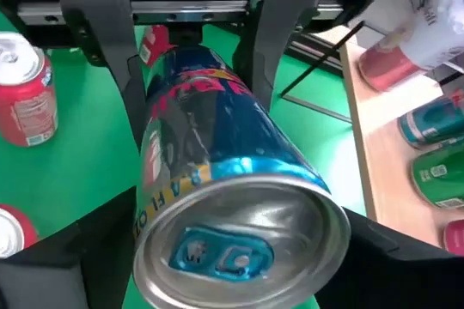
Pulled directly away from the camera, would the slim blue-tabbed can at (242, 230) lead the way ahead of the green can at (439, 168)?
no
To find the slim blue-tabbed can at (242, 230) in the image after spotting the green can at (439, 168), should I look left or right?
left
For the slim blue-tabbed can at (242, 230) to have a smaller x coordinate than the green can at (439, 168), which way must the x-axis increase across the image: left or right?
right
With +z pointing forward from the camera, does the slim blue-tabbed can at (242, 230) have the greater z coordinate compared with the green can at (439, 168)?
no
